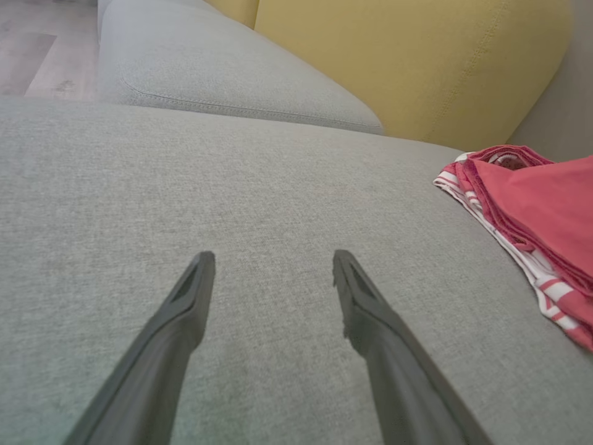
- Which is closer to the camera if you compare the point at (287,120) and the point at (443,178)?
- Looks like the point at (443,178).
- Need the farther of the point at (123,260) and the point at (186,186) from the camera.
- I'd go with the point at (186,186).
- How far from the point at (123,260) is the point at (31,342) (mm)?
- Around 43 mm.
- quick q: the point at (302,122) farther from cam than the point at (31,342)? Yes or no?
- yes
